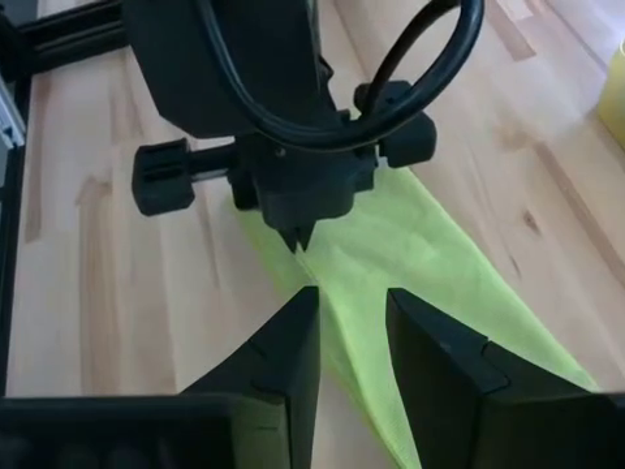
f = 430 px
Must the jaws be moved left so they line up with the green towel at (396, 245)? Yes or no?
No
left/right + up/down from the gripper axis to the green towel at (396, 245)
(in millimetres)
48 mm to the right, 77 mm down
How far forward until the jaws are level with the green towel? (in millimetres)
About 226 mm
